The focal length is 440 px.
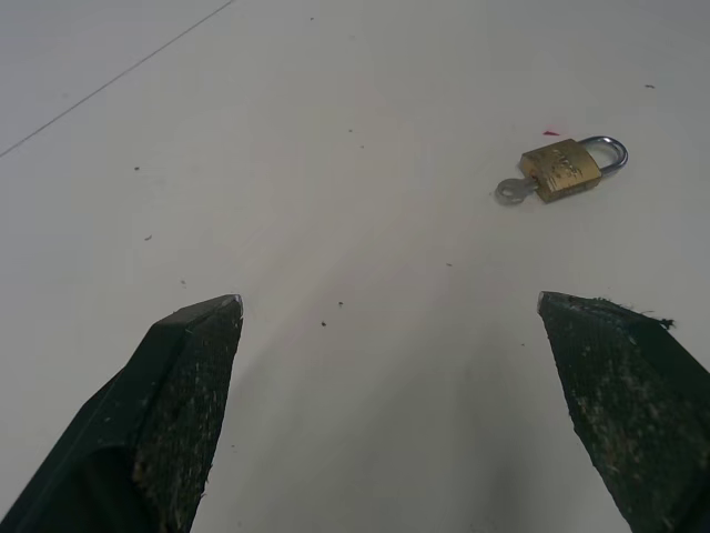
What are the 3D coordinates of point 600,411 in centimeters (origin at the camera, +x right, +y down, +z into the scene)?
(4.4, 2.6, 7.8)

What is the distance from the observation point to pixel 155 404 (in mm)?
61

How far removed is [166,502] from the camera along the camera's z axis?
0.207ft

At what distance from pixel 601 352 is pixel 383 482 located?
75 mm

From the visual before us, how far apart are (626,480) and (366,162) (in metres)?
0.149

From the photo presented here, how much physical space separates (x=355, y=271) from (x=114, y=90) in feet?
0.588

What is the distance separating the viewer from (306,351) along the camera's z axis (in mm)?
148

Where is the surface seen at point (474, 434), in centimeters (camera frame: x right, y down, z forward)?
(3.5, 4.8, 12.6)

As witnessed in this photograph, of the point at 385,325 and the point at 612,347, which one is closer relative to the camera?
the point at 612,347

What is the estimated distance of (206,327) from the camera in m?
0.080

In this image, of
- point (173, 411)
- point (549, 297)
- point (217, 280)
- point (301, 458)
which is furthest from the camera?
point (217, 280)

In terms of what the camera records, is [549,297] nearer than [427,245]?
Yes

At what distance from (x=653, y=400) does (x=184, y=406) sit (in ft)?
0.236

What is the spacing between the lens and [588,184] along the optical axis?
0.170 meters

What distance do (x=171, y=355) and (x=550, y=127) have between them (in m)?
0.186

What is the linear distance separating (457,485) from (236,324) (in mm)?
75

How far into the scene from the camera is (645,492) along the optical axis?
0.220 ft

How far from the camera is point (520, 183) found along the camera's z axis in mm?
177

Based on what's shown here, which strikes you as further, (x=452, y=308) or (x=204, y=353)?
(x=452, y=308)

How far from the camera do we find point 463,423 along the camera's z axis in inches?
5.09

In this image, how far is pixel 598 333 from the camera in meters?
0.079

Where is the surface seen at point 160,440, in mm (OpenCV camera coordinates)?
(-28, 24, 62)

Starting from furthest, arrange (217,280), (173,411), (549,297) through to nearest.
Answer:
(217,280), (549,297), (173,411)
